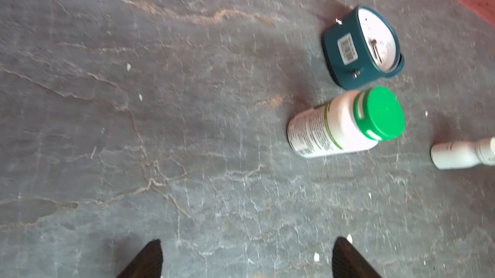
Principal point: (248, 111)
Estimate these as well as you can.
Question: Using the camera axes x right, y down, z forward, what are the x, y, z coordinates of the white pill bottle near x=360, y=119 in cm?
Answer: 9.0, 0.5, 19.6

